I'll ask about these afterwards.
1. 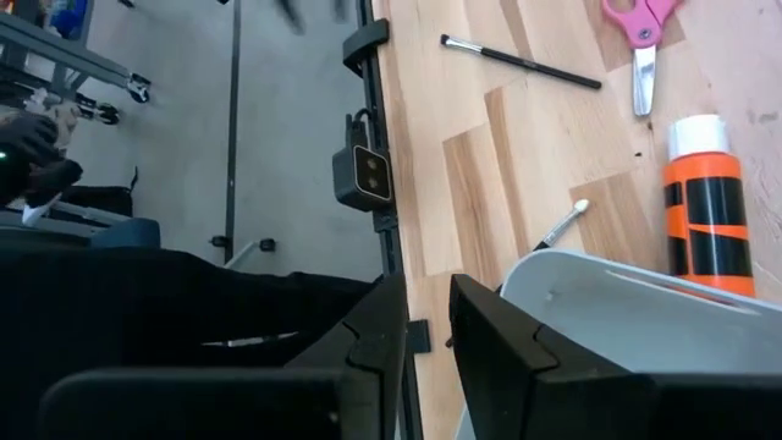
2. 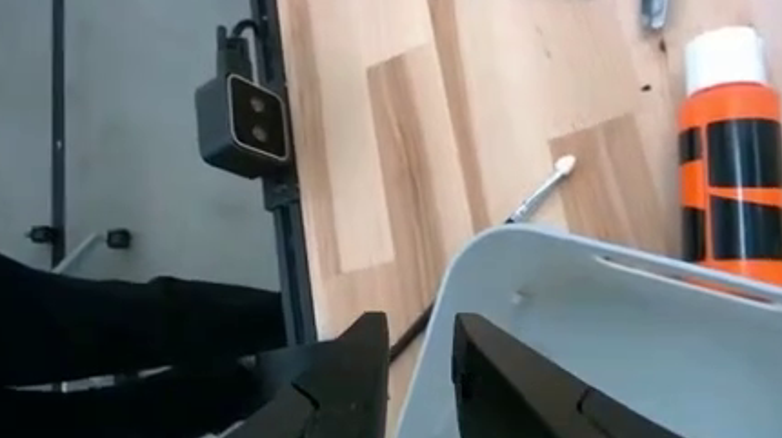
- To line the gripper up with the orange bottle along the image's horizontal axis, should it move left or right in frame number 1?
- Right
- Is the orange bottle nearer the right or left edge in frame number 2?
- Right
